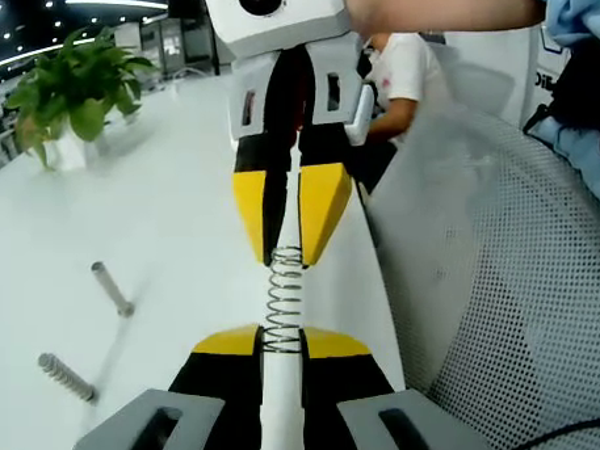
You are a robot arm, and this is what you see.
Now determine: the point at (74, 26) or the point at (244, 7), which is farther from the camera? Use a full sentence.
Depth comparison of the point at (74, 26) and the point at (244, 7): the farther is the point at (74, 26).
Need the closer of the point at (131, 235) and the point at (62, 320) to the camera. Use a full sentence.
The nearer to the camera, of the point at (131, 235) and the point at (62, 320), is the point at (62, 320).
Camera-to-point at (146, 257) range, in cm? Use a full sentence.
Relative to the camera, the point at (146, 257) sits at a depth of 26.3cm.
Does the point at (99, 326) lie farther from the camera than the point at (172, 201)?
no
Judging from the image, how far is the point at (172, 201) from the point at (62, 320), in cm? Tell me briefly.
The point at (172, 201) and the point at (62, 320) are 21.8cm apart.
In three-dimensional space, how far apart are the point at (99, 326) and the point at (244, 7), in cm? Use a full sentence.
The direct distance between the point at (99, 326) and the point at (244, 7) works out to 26.9cm.
